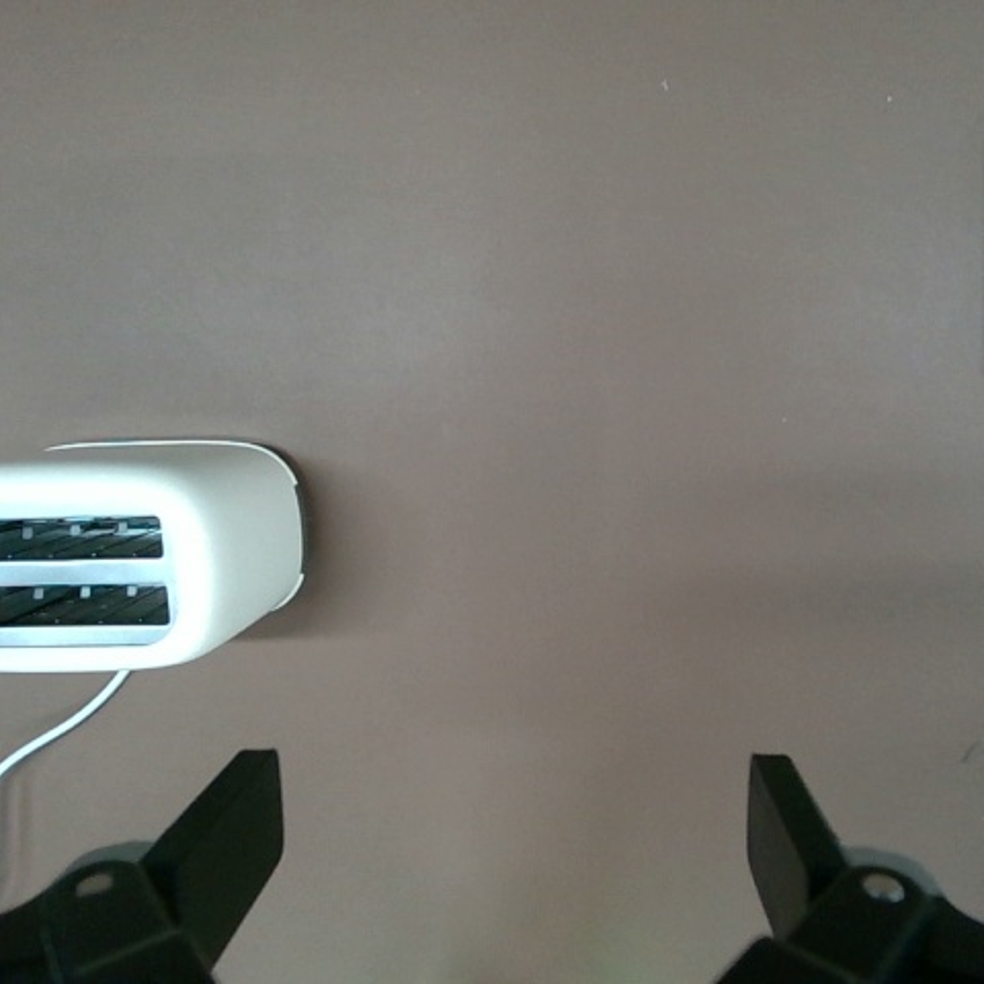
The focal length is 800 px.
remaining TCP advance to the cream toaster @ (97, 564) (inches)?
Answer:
The cream toaster @ (97, 564) is 13.4 in ahead.
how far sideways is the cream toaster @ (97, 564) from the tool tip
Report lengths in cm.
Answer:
Just about 28.8 cm to the left.
